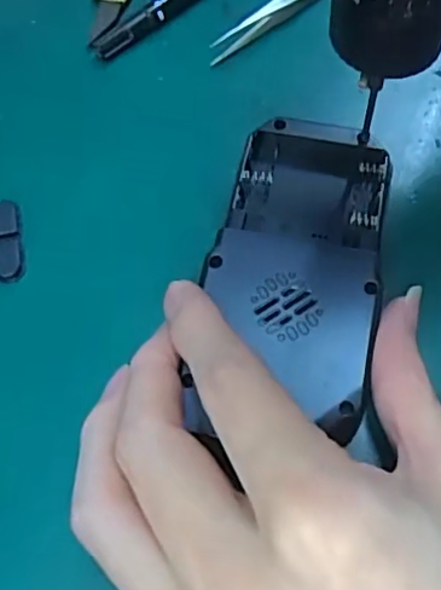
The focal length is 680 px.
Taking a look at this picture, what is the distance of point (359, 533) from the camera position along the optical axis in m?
0.142

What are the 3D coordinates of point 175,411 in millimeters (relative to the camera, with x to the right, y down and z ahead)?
(-11, 31, 189)

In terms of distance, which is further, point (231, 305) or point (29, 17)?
point (29, 17)

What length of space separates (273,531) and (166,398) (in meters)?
0.058

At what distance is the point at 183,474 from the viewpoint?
172mm

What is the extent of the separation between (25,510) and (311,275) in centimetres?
13.1

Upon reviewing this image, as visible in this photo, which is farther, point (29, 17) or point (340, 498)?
point (29, 17)

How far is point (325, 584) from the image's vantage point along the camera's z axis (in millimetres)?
142

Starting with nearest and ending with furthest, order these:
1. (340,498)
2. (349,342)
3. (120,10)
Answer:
(340,498) → (349,342) → (120,10)

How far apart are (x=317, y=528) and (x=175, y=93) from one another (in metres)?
0.184

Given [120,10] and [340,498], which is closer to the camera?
[340,498]

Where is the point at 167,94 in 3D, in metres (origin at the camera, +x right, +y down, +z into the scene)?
(-0.021, -0.079, 0.269)

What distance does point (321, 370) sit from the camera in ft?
0.668

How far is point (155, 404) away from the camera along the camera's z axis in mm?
189

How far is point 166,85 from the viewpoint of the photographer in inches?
10.59

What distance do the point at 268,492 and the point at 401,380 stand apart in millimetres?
69

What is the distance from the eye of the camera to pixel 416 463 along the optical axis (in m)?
0.178

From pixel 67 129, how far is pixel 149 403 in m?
0.128

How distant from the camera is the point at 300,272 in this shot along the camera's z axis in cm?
21.6

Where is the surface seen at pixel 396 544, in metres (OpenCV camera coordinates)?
(0.037, 0.052, 0.144)

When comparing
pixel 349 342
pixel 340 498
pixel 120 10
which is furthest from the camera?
pixel 120 10

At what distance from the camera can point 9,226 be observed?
0.815ft

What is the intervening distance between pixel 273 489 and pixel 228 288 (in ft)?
0.268
